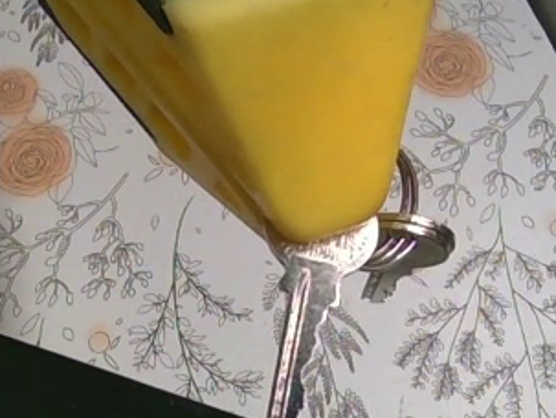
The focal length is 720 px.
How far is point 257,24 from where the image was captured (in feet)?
0.264

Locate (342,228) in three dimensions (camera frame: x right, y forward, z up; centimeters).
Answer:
(0.9, 10.1, -0.3)

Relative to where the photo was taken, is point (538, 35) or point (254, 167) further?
point (538, 35)

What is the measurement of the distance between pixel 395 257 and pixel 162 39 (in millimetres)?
50

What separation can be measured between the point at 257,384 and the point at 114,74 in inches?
7.42

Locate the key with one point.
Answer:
(290,343)

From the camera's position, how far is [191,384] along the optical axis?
0.282 m

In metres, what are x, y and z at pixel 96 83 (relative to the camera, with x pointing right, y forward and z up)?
(-0.089, 0.350, 0.061)

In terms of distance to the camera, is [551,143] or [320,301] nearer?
[320,301]

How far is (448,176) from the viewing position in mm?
329

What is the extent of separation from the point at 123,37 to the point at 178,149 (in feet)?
0.073

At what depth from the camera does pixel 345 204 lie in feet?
0.322

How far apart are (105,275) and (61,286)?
0.064 feet

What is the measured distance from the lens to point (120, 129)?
0.338 m

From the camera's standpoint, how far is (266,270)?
1.003ft

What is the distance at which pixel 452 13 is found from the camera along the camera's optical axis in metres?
0.373

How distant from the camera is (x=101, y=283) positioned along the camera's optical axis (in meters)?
0.301

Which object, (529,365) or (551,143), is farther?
(551,143)
